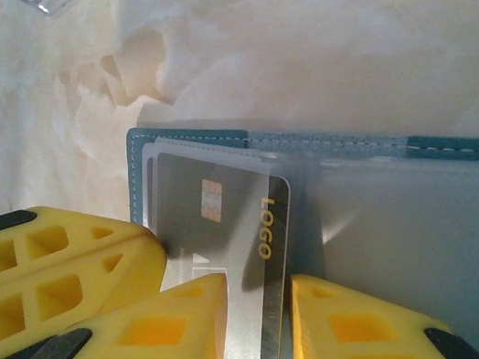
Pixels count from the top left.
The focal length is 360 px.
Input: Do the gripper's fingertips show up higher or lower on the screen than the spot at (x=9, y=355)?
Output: Higher
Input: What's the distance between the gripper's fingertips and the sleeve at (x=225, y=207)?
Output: Around 24 mm
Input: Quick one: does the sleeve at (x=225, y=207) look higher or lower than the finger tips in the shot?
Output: Higher
